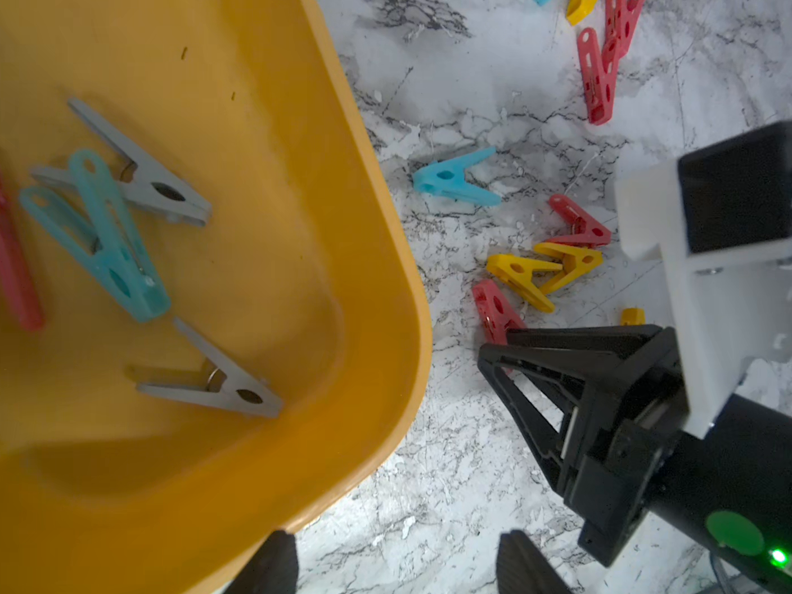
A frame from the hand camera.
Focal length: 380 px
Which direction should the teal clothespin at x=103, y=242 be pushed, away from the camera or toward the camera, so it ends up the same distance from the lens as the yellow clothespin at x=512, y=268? away from the camera
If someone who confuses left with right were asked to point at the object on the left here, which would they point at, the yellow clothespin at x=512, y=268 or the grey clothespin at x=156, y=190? the yellow clothespin
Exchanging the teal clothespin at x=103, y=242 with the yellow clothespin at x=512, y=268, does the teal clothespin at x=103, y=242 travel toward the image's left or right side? right
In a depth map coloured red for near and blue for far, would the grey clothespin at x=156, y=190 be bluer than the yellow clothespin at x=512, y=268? no
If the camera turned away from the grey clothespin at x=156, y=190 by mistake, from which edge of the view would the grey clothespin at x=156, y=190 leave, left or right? left
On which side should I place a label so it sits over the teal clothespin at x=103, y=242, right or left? left
